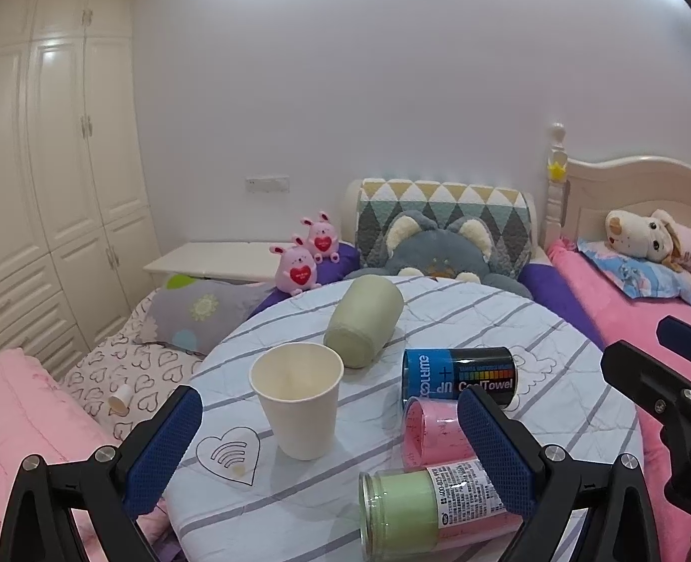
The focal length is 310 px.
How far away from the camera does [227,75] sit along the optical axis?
1218 mm

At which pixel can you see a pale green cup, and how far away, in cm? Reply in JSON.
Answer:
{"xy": [363, 327], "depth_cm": 33.0}

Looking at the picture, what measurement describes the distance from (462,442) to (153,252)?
2.118 m

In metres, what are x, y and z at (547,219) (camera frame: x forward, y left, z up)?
(1.056, -0.832, 0.264)

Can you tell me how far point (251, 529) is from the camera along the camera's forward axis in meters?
0.169

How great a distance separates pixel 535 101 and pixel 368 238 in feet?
2.974

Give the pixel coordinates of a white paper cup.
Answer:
(297,400)

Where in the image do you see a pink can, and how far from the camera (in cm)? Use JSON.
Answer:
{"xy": [435, 440], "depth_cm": 19.3}

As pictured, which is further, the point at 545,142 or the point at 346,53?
the point at 346,53

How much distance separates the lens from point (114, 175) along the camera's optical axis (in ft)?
4.586

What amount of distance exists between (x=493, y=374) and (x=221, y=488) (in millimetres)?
259

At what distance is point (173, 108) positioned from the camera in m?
1.369

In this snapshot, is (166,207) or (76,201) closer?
(76,201)

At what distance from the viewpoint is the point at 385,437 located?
254mm

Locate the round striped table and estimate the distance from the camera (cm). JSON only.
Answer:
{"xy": [560, 350], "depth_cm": 33.8}

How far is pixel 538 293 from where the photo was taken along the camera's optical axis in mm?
787

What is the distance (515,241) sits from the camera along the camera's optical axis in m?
0.981

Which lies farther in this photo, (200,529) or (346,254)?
(346,254)

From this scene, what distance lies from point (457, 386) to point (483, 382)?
2.6 cm

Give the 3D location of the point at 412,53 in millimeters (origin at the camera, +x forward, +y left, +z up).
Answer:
(976, -283, 916)

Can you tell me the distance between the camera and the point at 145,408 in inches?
30.39
